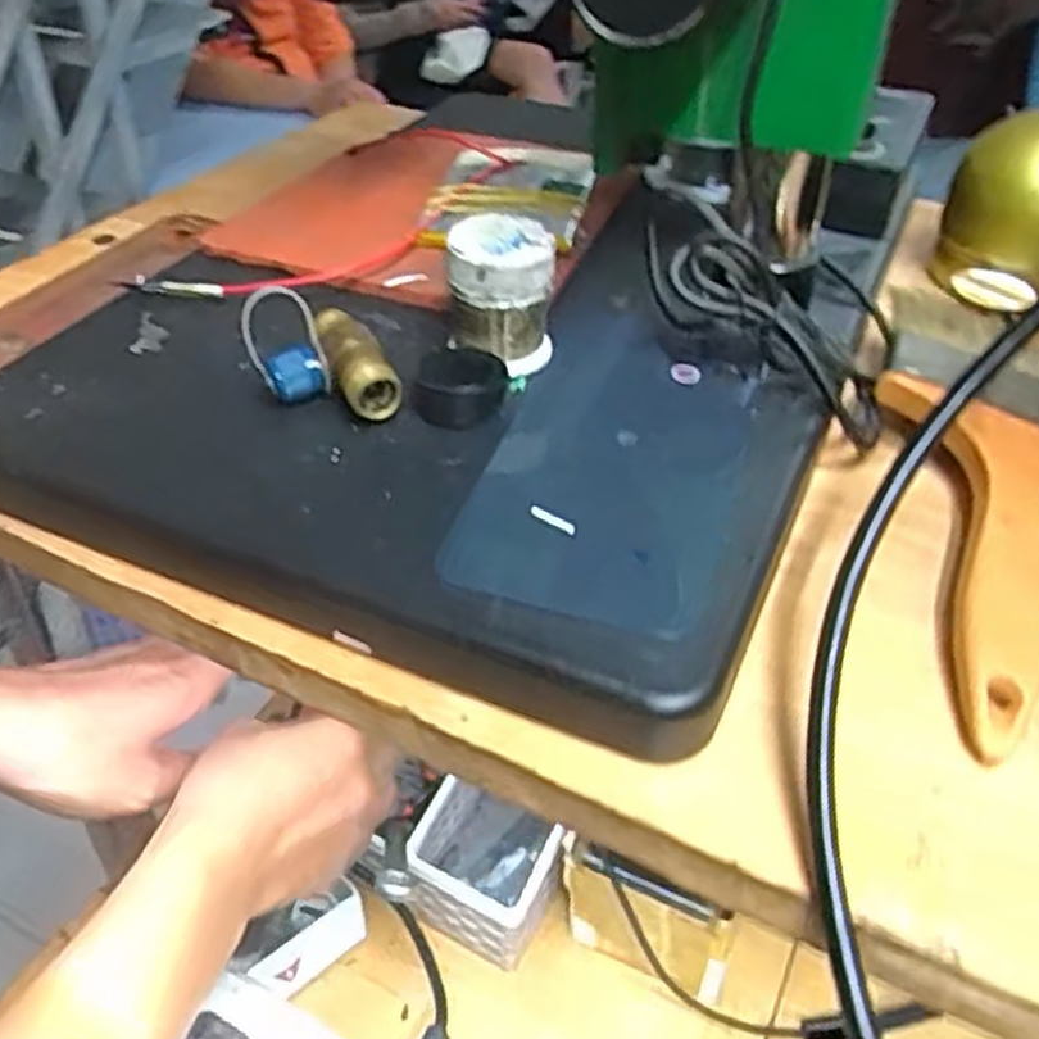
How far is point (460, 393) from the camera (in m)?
0.304
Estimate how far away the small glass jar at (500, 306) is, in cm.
32.2
